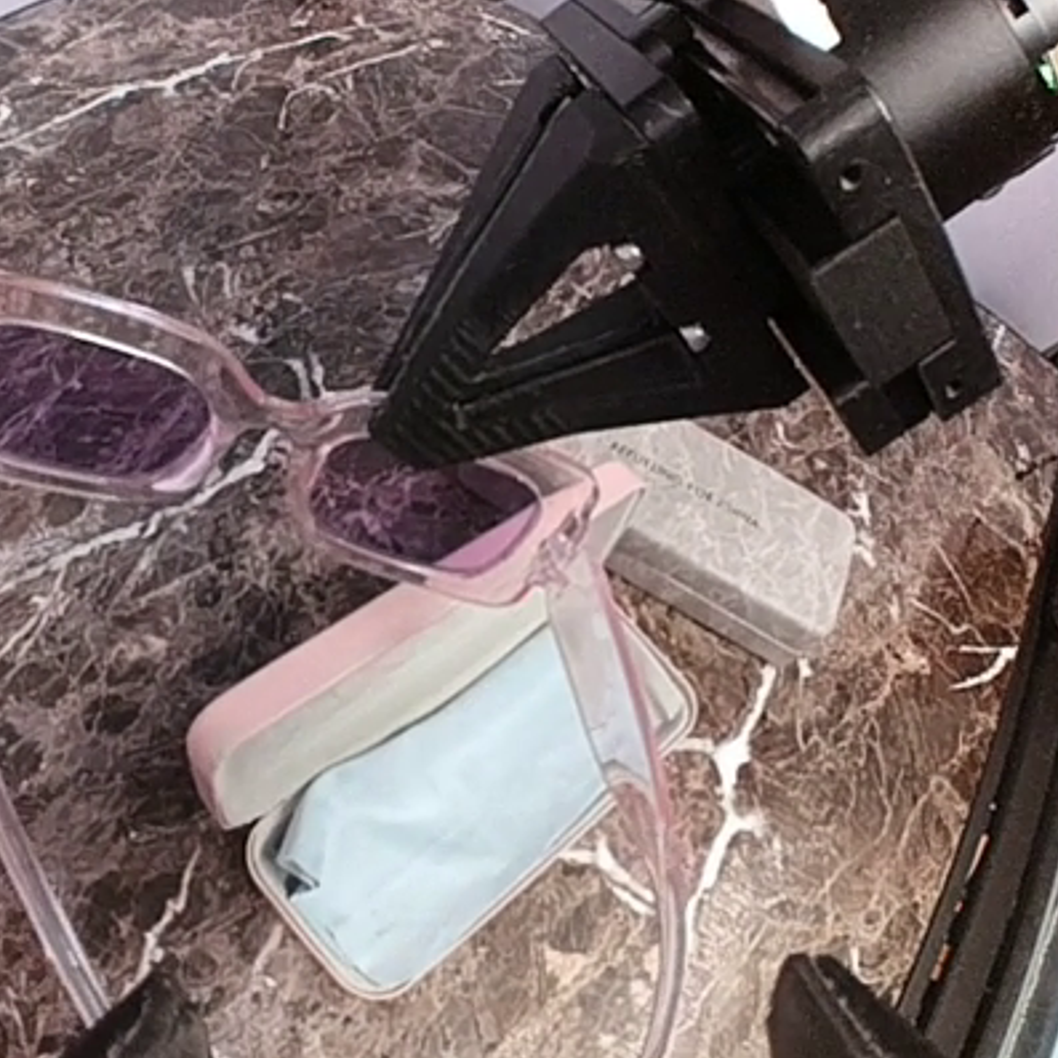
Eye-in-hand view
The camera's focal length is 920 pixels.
The light-blue cloth near x=409, y=835 and the case near x=385, y=667 are 3 in apart.
